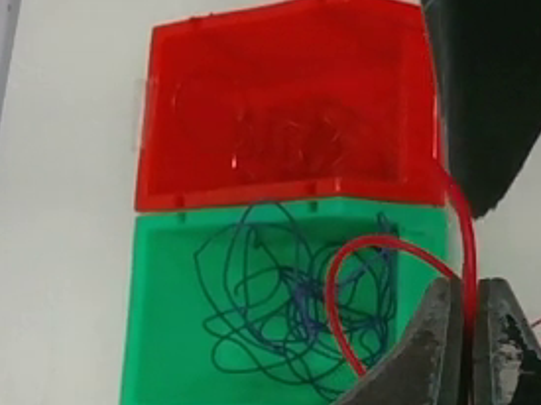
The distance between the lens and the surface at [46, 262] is 68.8 centimeters.
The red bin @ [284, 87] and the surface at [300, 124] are 3.1 centimeters apart.
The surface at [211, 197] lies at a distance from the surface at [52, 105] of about 26.0 centimeters.
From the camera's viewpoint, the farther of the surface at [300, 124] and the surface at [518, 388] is the surface at [300, 124].
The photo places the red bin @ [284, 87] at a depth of 59.0 centimeters.
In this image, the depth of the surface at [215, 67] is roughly 57.6 centimeters.
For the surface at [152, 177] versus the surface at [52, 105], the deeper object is the surface at [52, 105].
